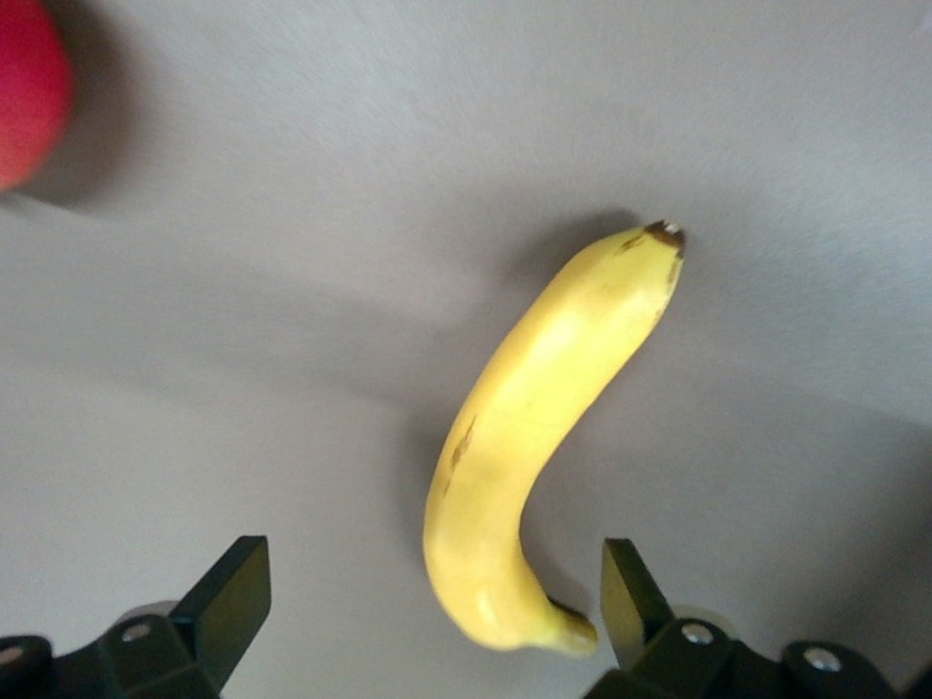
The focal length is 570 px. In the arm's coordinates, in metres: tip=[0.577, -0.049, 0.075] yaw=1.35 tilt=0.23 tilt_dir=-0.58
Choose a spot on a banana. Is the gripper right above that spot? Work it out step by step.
Banana: at (606, 299)
Where the gripper would land: (452, 491)
Offset right in the picture ~ 0.052 m
Offset up in the picture ~ 0.071 m
Picture right, in the arm's axes = (cos(yaw), sin(yaw)) = (cos(1.35), sin(1.35)) = (0.219, 0.976)
Picture up, in the arm's axes = (-sin(yaw), cos(yaw)) = (-0.976, 0.219)
Move = offset right * picture right + offset up * picture up = 0.052 * (0.219, 0.976) + 0.071 * (-0.976, 0.219) = (-0.058, 0.066) m
Target = tip + move = (0.577, -0.049) + (-0.058, 0.066) = (0.519, 0.017) m
Length of the move = sqrt((-0.058)**2 + 0.066**2) = 0.088 m
Lined up (within 0.02 m)? 0.088 >= 0.02, so no
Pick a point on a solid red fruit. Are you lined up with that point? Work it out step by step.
Solid red fruit: at (34, 61)
Where the gripper would land: (452, 491)
Offset right in the picture ~ -0.122 m
Offset up in the picture ~ 0.144 m
Picture right, in the arm's axes = (cos(yaw), sin(yaw)) = (cos(1.35), sin(1.35)) = (0.219, 0.976)
Picture up, in the arm's axes = (-sin(yaw), cos(yaw)) = (-0.976, 0.219)
Move = offset right * picture right + offset up * picture up = -0.122 * (0.219, 0.976) + 0.144 * (-0.976, 0.219) = (-0.167, -0.088) m
Target = tip + move = (0.577, -0.049) + (-0.167, -0.088) = (0.410, -0.137) m
Length of the move = sqrt((-0.167)**2 + (-0.088)**2) = 0.189 m
Lined up (within 0.02 m)? 0.189 >= 0.02, so no
